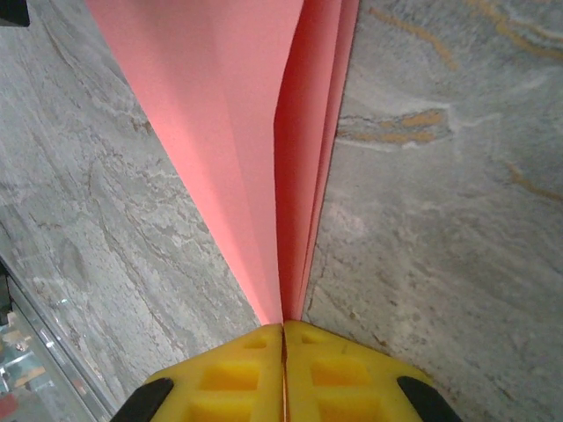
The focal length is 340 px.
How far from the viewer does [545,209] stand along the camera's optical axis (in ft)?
0.172

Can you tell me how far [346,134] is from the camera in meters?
0.069

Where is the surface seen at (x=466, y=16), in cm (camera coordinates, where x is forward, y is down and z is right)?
(5.2, -3.0, 2.8)

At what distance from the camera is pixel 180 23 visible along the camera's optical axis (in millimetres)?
92

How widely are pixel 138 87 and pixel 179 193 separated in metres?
0.037

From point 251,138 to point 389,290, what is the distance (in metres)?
0.047

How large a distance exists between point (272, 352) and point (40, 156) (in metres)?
0.168

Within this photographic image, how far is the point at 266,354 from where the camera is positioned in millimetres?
73

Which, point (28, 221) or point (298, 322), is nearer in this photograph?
point (298, 322)

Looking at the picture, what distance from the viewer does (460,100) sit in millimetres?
56

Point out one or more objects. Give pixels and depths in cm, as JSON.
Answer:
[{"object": "plane", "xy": [255, 132], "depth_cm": 8.3}]

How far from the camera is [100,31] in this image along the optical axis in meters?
0.113

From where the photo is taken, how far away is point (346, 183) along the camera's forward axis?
7.2 cm

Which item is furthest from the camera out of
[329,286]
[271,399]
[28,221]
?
[28,221]

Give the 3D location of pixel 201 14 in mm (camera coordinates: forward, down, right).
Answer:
(86, -49, -20)

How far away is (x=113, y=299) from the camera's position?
0.532 ft

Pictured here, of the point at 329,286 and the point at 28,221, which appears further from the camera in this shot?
the point at 28,221

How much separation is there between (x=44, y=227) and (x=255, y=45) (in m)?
0.186
